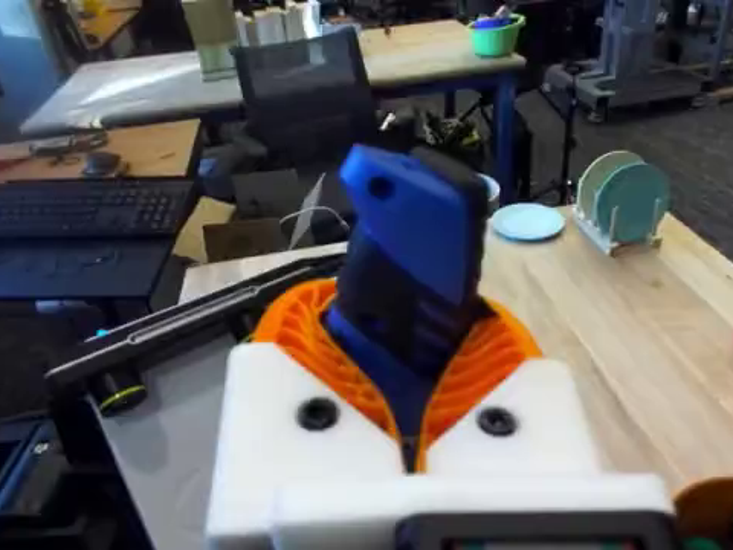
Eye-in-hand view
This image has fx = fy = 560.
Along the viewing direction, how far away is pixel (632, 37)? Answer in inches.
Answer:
129 in
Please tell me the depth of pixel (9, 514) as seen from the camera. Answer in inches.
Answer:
13 in
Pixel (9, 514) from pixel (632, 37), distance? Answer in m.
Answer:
3.80 m
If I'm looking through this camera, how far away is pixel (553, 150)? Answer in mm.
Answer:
3111 mm
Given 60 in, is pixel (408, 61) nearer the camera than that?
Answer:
No
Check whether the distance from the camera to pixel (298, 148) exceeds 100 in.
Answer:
No
